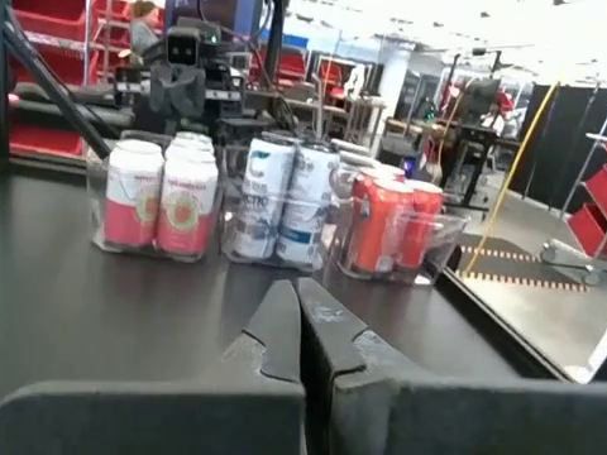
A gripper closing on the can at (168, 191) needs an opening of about 0.065 m.
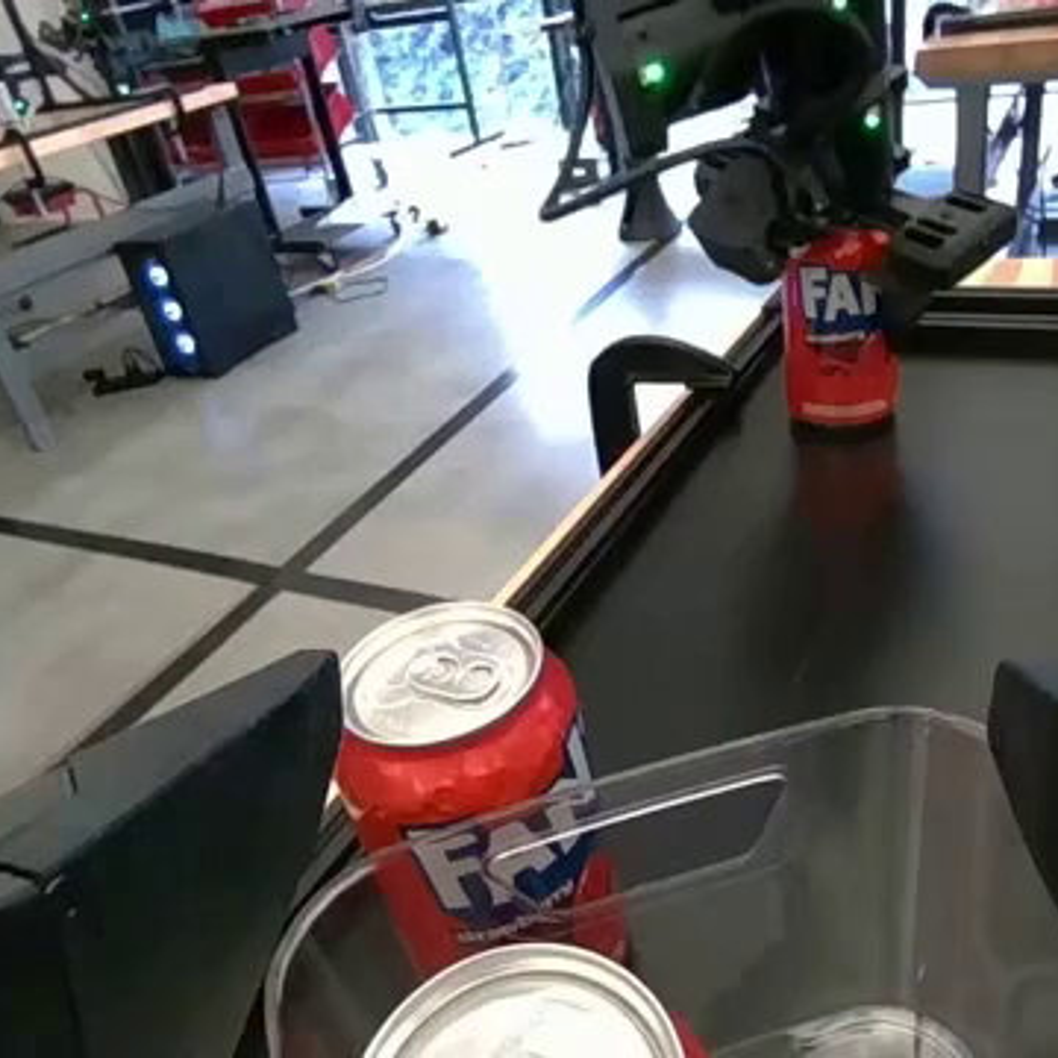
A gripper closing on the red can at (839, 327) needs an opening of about 0.057 m.
